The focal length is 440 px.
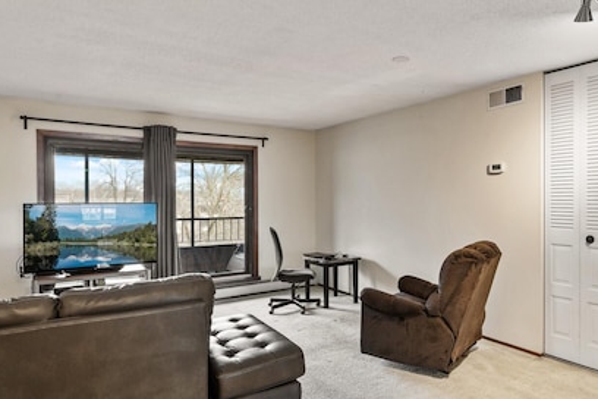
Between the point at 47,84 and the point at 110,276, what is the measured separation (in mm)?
2056

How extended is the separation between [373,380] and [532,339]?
1.56m

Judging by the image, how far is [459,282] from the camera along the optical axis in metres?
3.18

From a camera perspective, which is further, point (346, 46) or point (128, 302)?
point (346, 46)

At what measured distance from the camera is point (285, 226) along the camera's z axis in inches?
268

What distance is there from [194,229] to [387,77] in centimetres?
365

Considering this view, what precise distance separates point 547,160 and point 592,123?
47 centimetres

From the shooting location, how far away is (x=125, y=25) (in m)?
2.93

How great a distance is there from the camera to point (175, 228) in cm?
576

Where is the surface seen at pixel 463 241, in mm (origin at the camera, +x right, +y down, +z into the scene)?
(1717, 433, 4352)

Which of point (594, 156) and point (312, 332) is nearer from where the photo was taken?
point (594, 156)

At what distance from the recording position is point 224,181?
6.56 meters

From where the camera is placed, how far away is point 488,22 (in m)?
2.60

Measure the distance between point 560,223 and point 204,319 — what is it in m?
2.95

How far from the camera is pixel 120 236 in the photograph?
5253 mm

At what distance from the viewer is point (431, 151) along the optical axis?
188 inches

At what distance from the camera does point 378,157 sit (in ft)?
18.5

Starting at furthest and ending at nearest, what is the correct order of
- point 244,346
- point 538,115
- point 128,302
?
point 538,115 → point 244,346 → point 128,302

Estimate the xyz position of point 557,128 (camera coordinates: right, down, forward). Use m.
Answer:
(2.21, -0.61, 3.48)

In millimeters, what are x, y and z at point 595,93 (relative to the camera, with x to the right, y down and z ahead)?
(2370, -851, 3201)

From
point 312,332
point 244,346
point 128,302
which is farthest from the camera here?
point 312,332

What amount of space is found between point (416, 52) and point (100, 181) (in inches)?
165

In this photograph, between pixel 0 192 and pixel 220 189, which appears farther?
pixel 220 189
